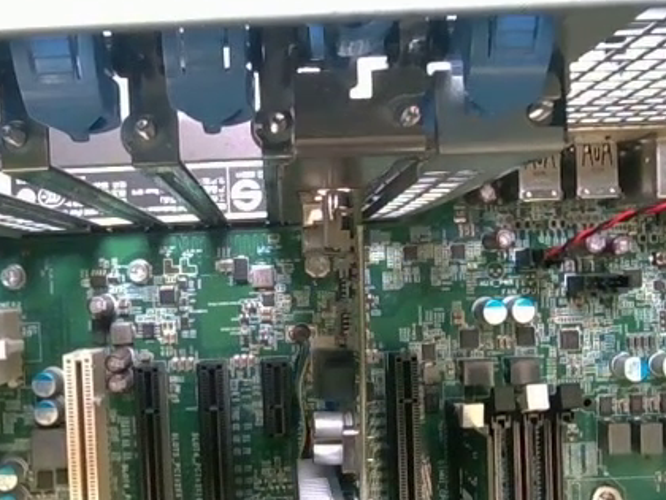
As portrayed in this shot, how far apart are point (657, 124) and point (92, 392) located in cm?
18.1

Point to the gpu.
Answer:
(335, 432)

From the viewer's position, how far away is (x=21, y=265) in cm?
19.8

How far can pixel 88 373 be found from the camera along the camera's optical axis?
0.606 ft

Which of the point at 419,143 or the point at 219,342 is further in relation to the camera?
the point at 219,342

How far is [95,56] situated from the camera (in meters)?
0.083

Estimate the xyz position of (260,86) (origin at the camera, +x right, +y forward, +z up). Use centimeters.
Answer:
(-1.1, 9.7, 2.5)

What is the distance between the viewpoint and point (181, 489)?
0.200 m

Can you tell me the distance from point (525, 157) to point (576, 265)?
119 millimetres

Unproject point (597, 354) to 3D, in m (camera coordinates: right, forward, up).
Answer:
(0.088, 0.215, -0.035)

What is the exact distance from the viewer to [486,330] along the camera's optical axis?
0.212 metres

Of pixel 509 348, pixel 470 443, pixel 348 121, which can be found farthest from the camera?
pixel 509 348

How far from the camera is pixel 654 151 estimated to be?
0.629 ft

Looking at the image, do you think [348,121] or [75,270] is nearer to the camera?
[348,121]

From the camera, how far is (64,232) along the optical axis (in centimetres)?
19.4

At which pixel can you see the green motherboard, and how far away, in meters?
(229,297), 0.204 meters

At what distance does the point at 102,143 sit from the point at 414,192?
0.071 m

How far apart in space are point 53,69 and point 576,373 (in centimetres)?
19.0

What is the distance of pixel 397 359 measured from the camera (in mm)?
201
